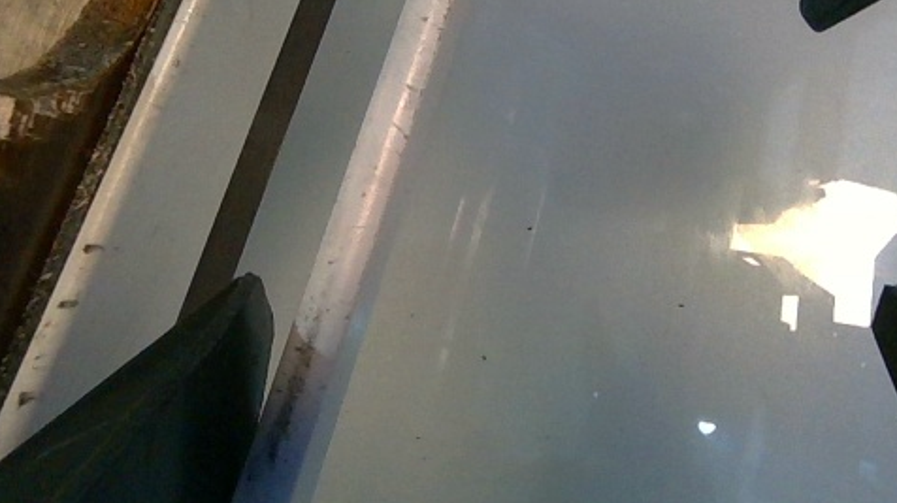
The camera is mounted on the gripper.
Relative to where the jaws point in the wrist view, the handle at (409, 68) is 2.5 centimetres up.
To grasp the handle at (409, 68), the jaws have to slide left.
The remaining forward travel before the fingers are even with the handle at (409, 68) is 1.7 centimetres.
